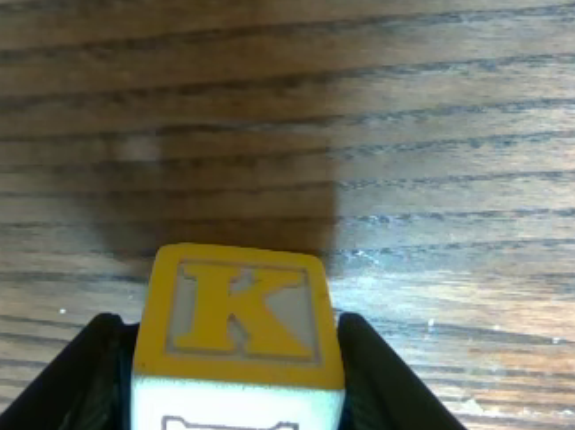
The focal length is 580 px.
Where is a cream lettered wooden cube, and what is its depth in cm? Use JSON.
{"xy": [237, 360], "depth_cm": 7.6}
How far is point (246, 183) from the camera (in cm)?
9.8
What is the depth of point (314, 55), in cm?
8.8
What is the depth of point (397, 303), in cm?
10.7
